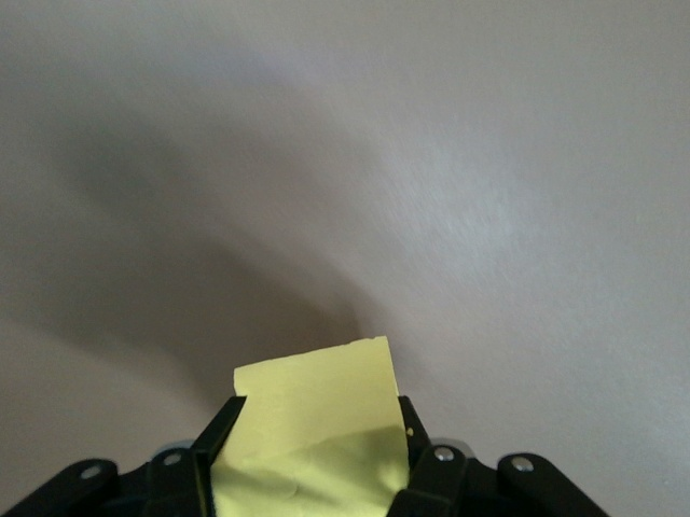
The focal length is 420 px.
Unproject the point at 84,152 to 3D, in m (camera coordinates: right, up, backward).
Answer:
(-0.109, 0.045, -0.171)

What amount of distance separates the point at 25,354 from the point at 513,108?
0.243 m

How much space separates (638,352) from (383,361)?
140 mm

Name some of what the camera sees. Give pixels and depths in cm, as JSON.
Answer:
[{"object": "yellow block", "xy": [313, 436], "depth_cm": 12.0}]

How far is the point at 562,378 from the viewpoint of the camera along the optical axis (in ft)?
0.665

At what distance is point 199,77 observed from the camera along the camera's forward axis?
0.167 m

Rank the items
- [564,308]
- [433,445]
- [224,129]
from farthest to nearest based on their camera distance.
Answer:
1. [564,308]
2. [224,129]
3. [433,445]

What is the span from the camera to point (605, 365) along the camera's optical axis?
202 millimetres

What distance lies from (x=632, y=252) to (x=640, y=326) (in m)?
0.038

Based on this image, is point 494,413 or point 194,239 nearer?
point 194,239

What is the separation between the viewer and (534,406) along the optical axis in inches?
8.09

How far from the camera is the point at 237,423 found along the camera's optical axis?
132 mm

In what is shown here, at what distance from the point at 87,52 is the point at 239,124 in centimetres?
6.4

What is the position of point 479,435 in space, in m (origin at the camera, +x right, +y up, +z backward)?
(0.066, -0.088, -0.208)

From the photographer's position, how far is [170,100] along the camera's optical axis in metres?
0.168

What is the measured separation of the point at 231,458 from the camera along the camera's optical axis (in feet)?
0.390

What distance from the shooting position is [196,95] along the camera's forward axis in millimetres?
168

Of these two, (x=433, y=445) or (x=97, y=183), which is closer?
(x=433, y=445)
